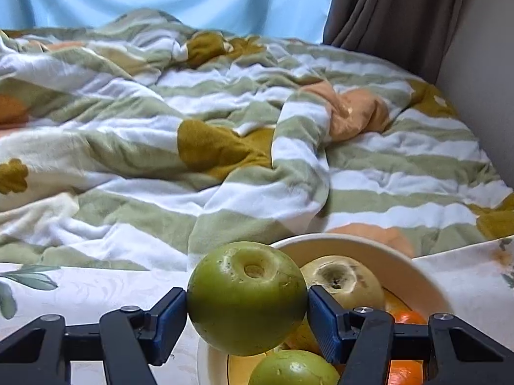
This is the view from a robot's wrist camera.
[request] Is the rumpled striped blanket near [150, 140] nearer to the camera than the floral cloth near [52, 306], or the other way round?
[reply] the floral cloth
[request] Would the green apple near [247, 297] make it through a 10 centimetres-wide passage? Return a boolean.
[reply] true
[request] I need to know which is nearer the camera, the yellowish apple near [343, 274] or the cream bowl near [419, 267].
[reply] the yellowish apple
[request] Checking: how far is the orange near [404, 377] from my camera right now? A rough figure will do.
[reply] 18 centimetres
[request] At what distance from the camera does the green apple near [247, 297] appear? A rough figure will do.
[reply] 12 centimetres
